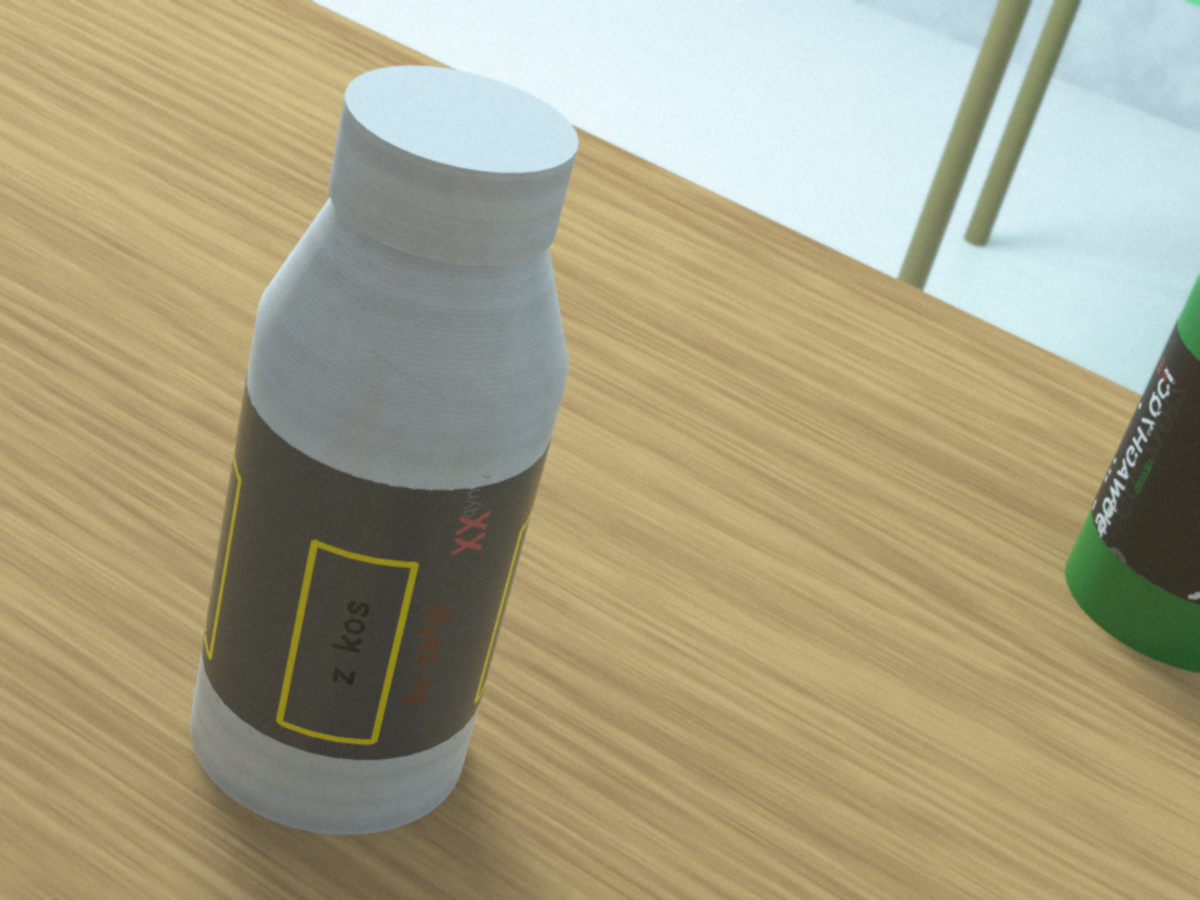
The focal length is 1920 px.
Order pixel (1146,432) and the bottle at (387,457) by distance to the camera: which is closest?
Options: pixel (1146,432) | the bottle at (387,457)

the bottle at (387,457)

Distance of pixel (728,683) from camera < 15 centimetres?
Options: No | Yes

No

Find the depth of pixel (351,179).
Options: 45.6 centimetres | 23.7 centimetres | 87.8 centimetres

23.7 centimetres

